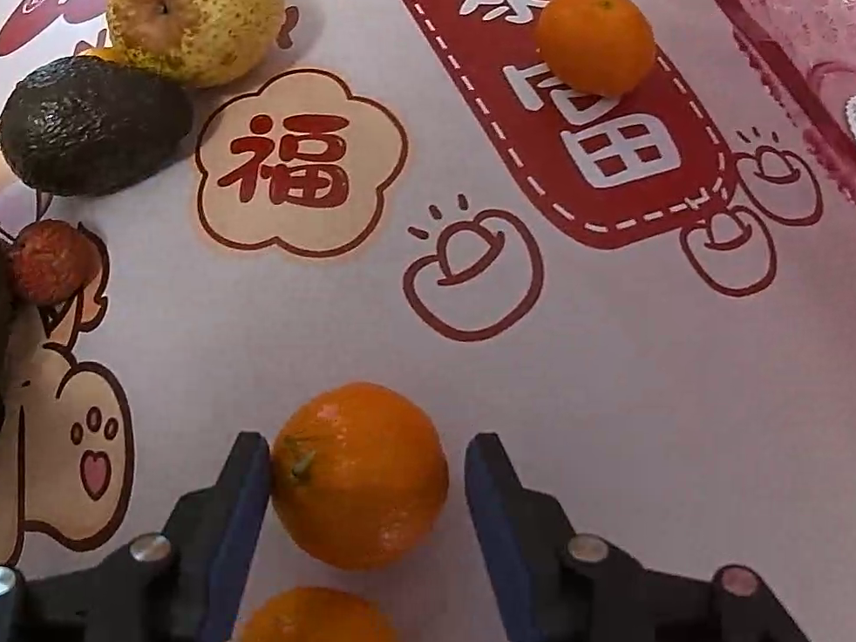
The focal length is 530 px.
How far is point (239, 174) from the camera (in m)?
0.19
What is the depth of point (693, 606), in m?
0.06
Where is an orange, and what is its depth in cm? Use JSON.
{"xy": [357, 456], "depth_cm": 9.8}
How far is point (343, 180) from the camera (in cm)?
18.1
